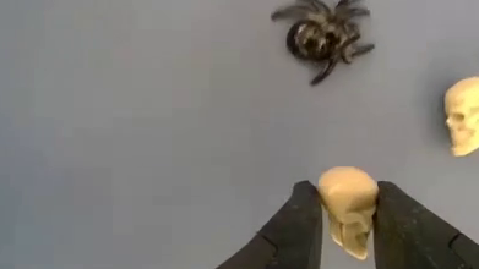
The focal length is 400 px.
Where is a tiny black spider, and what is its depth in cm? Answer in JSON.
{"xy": [322, 36], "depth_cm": 12.2}
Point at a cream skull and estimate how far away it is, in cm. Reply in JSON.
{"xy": [473, 97], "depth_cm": 12.0}
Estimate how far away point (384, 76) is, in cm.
12.8
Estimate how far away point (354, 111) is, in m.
0.128
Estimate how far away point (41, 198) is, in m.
0.117
